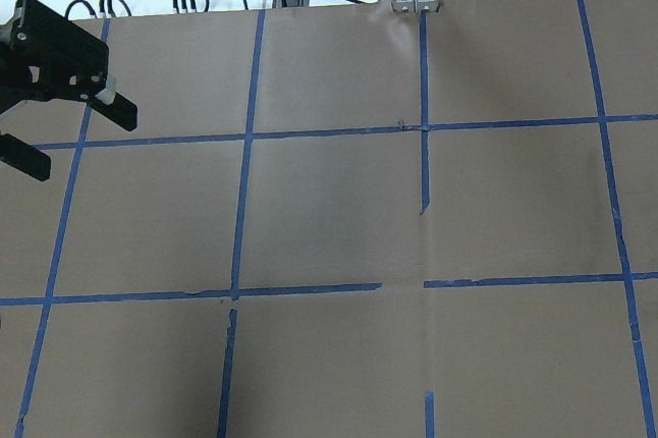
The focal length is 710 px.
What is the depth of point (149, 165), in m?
0.99
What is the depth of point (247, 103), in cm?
101.8
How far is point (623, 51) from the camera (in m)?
1.02
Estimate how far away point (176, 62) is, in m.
1.05
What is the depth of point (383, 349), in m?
0.85
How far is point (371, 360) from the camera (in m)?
0.84
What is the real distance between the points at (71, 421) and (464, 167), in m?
0.58
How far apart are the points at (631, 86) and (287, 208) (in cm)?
50.5
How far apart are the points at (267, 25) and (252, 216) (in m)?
0.34
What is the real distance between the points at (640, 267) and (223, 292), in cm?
52.0
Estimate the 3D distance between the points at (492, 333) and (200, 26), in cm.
66.2
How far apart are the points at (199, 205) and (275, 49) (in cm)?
27.7
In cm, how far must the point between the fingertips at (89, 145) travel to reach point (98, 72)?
8.9
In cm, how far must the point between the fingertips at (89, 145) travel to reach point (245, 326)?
37.9
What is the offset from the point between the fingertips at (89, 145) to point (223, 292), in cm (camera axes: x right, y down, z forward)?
0.1, 10.8, 37.1
